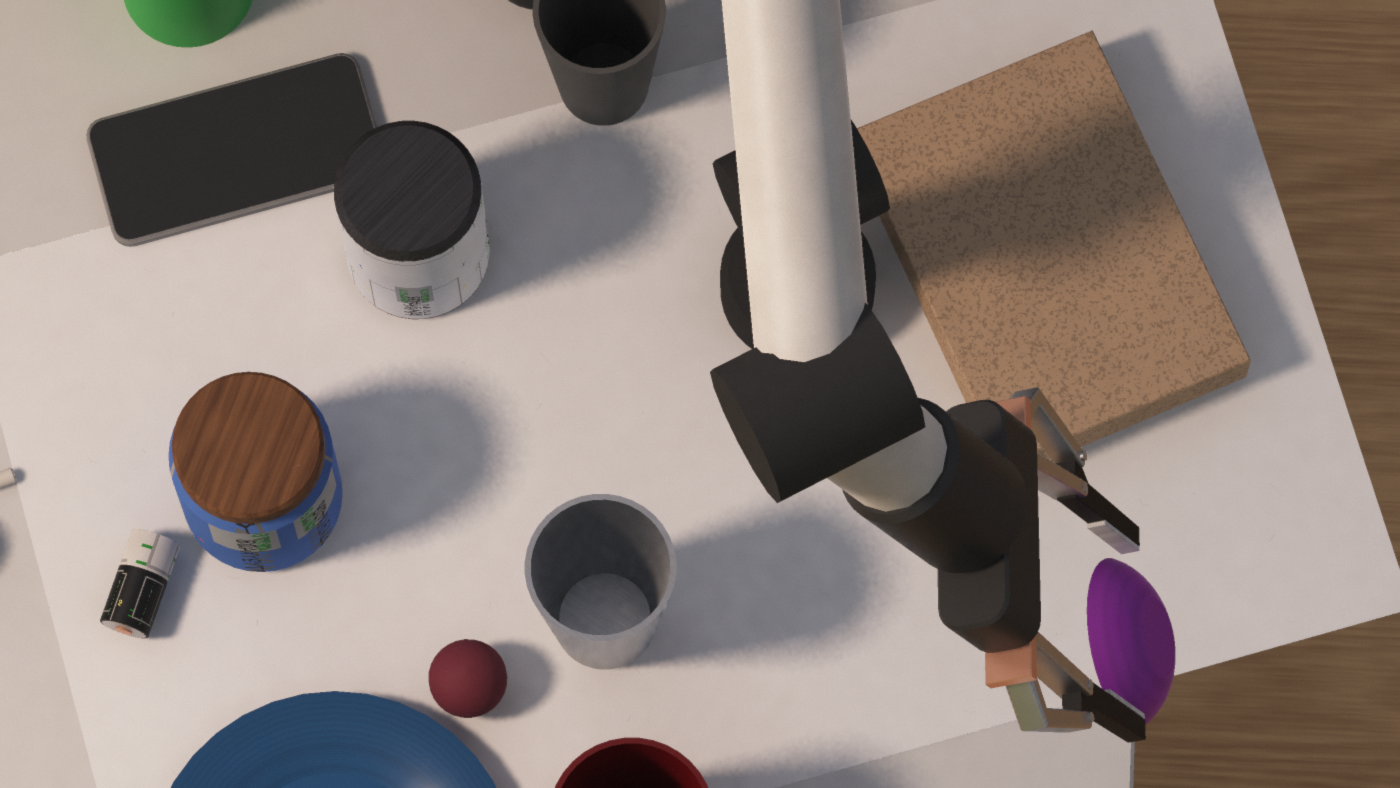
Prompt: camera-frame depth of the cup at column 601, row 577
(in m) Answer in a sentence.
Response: It's roughly 3.05 m from the lens.

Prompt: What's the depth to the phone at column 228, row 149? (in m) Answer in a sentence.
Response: Its depth is about 3.11 m.

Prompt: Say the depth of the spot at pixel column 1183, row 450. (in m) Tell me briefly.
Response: Close to 3.07 m.

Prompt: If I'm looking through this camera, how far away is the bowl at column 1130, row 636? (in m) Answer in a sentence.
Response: I'd estimate 2.64 m.

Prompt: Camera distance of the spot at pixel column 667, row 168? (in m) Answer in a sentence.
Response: I'd estimate 3.12 m.

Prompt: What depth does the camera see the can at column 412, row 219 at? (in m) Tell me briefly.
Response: Estimated at 3.00 m.

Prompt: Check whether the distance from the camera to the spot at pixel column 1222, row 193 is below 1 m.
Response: no

